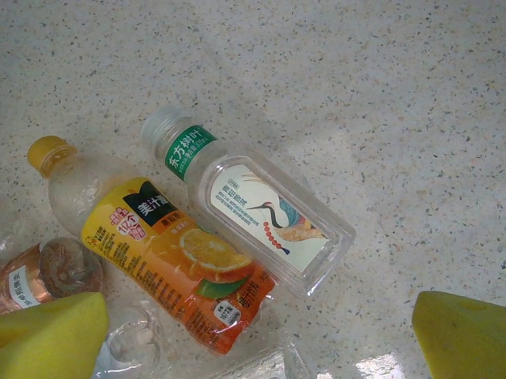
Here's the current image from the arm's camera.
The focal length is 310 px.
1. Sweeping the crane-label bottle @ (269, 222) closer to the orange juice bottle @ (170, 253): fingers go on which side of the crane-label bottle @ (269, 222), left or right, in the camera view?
right
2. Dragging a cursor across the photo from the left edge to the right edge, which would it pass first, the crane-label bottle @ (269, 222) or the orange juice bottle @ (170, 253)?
the orange juice bottle
